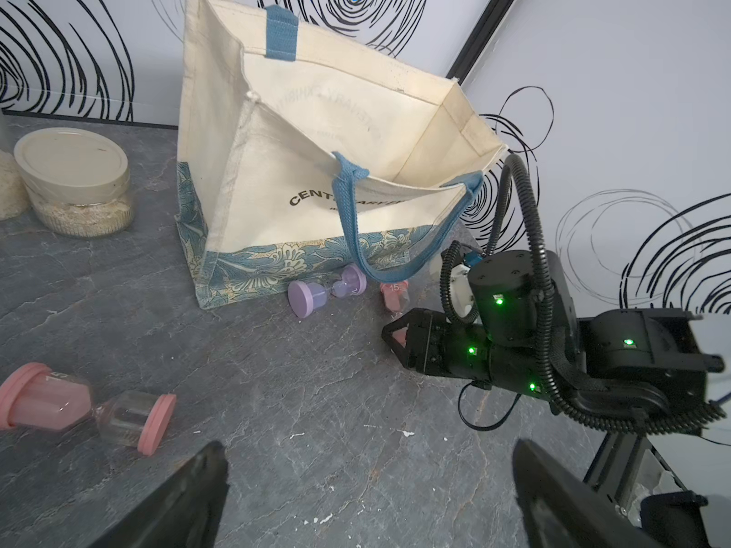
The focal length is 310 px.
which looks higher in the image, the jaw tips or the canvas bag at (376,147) In the image, the canvas bag at (376,147) appears higher than the jaw tips.
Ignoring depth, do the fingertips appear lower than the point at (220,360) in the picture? Yes.
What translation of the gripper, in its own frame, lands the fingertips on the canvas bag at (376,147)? In the gripper's frame, the offset from the fingertips to the canvas bag at (376,147) is 1 cm to the right, 4 cm up and 41 cm forward.
